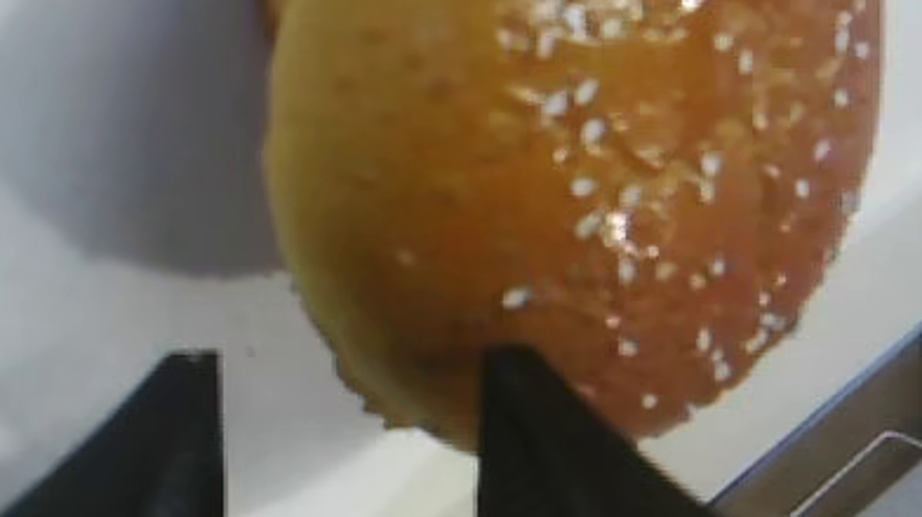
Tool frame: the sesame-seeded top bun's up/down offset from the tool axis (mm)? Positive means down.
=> -43
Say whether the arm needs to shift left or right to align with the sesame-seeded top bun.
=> right
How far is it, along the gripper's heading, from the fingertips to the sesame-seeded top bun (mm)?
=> 7
